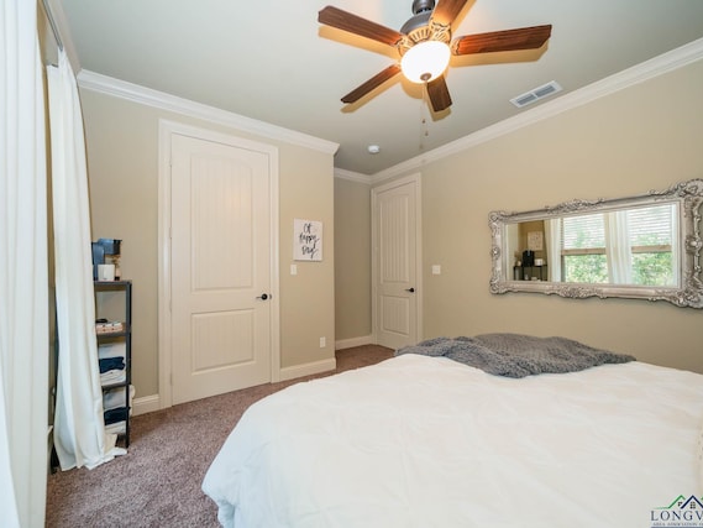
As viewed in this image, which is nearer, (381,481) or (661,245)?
(381,481)

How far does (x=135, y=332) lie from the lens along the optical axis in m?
2.24

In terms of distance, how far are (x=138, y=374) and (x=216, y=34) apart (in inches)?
99.0

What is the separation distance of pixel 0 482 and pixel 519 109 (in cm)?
375

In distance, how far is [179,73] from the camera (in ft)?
6.89

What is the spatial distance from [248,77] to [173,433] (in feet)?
8.71

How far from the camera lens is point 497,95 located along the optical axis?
250 centimetres

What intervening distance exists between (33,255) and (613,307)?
3.44m

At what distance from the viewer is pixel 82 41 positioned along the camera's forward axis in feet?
5.84

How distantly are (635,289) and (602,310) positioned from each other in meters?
0.26

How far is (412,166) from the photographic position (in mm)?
3868

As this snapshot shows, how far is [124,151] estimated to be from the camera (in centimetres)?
222

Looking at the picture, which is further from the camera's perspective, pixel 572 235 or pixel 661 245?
pixel 572 235

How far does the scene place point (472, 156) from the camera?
3.24 metres

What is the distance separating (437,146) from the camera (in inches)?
137

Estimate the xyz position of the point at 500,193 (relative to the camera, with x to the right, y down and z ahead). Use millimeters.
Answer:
(1502, -714, 3004)

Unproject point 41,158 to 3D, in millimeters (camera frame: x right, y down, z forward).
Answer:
(-1183, -400, 1051)

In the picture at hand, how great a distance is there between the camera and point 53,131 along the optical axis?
1515mm

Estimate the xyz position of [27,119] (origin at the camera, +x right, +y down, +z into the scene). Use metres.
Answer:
(-1.12, -0.50, 0.96)

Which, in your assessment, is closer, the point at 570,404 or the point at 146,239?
the point at 570,404

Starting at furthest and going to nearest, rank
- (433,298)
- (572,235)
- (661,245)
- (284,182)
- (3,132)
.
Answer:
(433,298) > (284,182) > (572,235) > (661,245) > (3,132)

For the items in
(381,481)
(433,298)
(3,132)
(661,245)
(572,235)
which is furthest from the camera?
(433,298)

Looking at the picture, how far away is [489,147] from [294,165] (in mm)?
2061
